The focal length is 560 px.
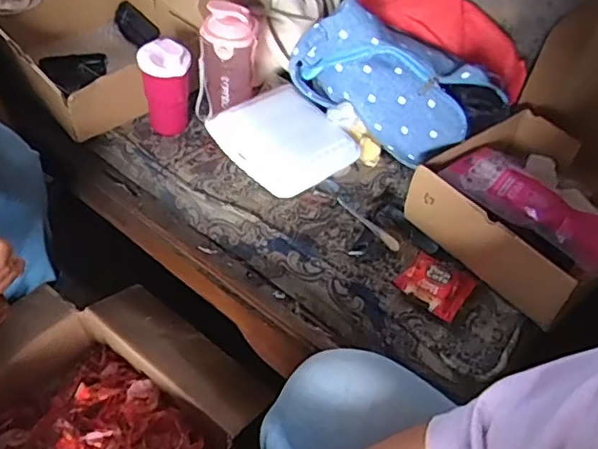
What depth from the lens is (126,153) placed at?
873 millimetres

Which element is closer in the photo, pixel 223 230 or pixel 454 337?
pixel 454 337

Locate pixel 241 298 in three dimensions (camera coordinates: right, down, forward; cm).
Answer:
(-8.2, 10.5, 79.1)

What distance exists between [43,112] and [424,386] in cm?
72.9

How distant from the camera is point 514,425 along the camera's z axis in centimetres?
40.4

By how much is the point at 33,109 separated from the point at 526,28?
81.5 centimetres

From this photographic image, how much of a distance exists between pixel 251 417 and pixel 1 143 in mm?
520

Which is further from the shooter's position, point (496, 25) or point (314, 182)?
point (496, 25)

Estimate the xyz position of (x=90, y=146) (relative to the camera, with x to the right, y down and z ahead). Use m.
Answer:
(-0.340, -0.126, 0.911)

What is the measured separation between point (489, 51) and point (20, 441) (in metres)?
0.967

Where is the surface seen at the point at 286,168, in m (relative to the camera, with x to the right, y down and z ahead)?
(-0.017, -0.079, 0.787)

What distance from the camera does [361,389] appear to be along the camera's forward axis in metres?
0.501

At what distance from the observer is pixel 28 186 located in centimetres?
76.7

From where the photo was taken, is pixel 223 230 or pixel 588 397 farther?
pixel 223 230

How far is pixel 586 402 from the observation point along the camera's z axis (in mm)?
322

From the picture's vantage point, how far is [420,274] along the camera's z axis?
2.403 ft

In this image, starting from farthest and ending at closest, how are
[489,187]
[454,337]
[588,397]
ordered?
[489,187] → [454,337] → [588,397]

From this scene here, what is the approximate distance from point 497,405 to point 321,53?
55.4 centimetres

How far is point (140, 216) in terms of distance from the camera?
0.866m

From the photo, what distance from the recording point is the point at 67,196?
97.8 centimetres

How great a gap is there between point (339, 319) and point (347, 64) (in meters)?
0.365

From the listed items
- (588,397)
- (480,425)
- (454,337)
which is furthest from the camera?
(454,337)

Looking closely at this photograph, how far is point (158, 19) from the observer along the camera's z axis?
0.994 m
